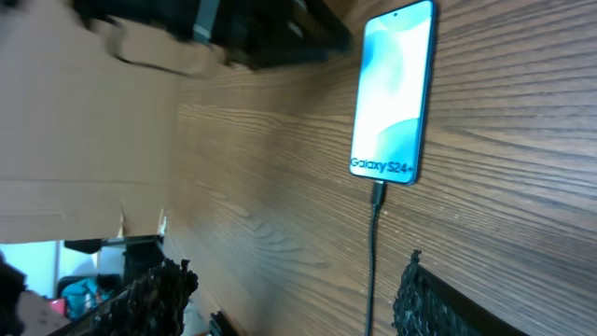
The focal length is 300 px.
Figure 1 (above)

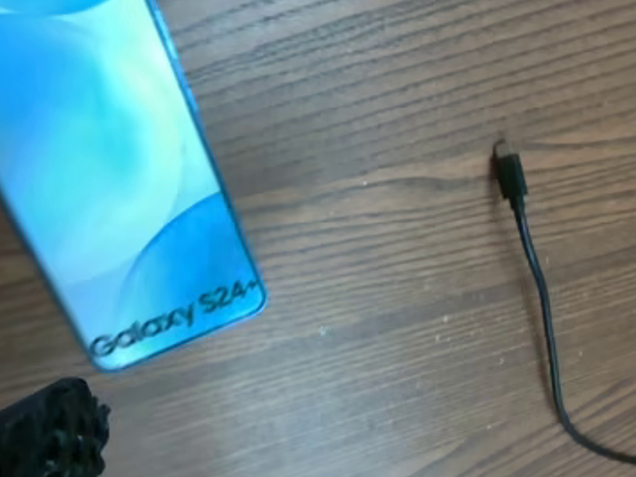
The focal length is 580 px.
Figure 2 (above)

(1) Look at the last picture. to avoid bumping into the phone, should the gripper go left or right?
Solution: right
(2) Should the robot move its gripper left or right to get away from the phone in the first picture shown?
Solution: left
